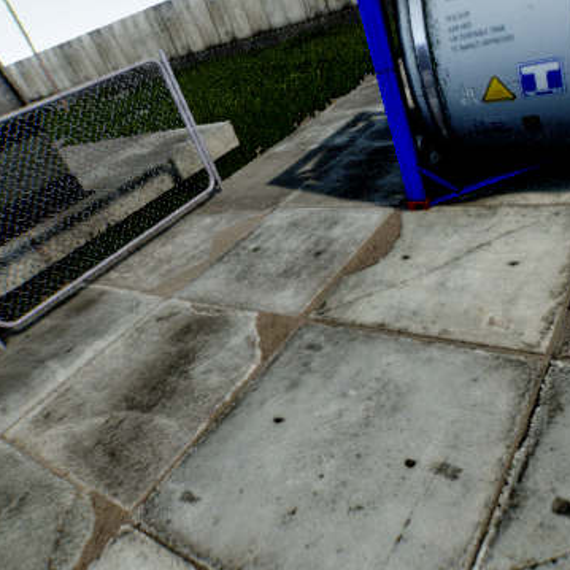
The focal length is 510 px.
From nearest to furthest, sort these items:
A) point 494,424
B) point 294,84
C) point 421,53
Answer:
point 494,424 → point 421,53 → point 294,84

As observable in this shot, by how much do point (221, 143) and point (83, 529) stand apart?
26.7 ft

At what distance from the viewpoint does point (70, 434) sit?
14.2 feet

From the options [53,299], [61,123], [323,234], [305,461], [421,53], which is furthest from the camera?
[61,123]

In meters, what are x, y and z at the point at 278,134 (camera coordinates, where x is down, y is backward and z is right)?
(-3.05, -10.16, -0.09)

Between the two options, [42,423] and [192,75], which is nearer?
[42,423]

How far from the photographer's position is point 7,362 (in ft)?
19.1

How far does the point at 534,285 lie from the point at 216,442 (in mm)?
2605

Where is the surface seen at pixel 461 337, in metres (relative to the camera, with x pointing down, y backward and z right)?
(0.37, -3.55, 1.27)

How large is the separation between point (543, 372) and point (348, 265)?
7.44 feet

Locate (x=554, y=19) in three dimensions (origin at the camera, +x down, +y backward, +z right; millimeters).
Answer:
(-2014, -3581, 2048)

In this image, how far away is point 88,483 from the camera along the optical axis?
12.4ft

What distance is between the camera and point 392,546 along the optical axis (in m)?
2.54

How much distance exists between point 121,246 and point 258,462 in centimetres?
518

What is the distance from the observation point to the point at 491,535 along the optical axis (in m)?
2.39

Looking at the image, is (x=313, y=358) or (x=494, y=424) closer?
(x=494, y=424)

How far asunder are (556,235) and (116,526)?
394 centimetres

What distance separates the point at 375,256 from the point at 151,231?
12.1ft

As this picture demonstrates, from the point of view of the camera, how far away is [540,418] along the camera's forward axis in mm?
2786

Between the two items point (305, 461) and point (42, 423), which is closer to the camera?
point (305, 461)

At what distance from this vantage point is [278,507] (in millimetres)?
2993

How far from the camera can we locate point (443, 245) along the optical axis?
15.2 feet

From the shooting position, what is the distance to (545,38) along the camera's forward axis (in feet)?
12.1
